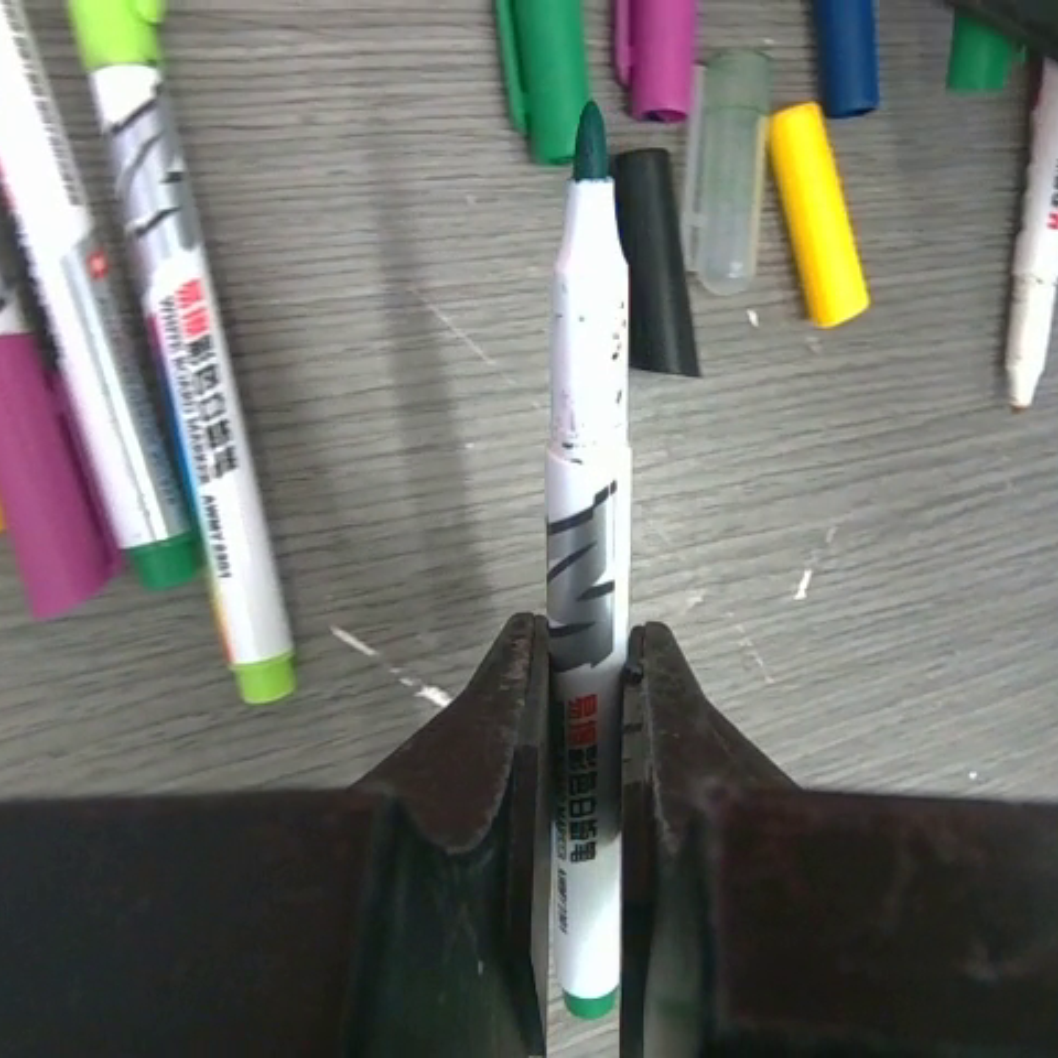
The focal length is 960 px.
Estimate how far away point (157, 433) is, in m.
0.148
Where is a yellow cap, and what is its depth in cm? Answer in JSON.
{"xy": [807, 181], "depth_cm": 18.3}
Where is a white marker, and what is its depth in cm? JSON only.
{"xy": [1034, 320], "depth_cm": 21.2}
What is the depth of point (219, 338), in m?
0.148
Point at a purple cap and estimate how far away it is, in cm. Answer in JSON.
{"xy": [69, 556], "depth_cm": 14.2}
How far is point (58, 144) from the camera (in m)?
0.137
